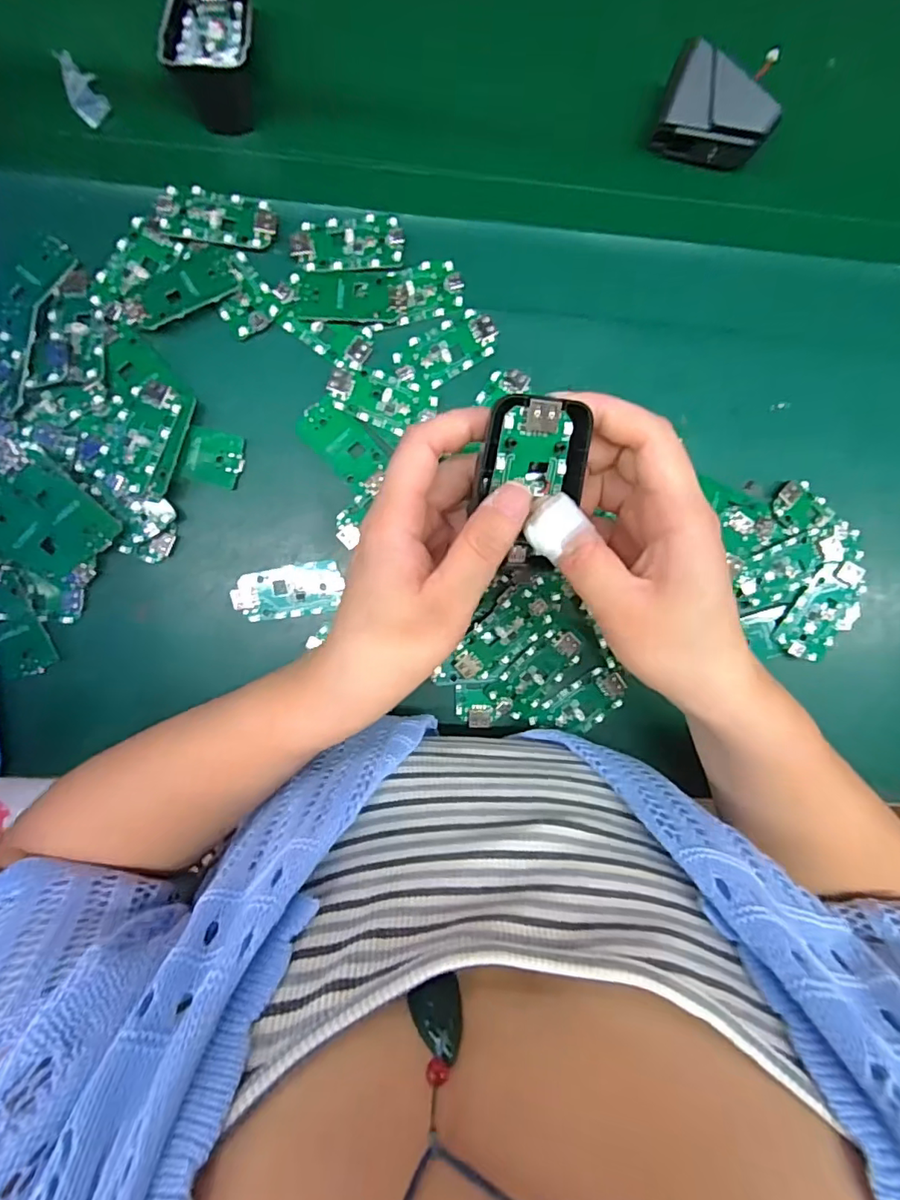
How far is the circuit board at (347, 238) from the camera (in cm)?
31.6
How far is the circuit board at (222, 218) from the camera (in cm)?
30.7
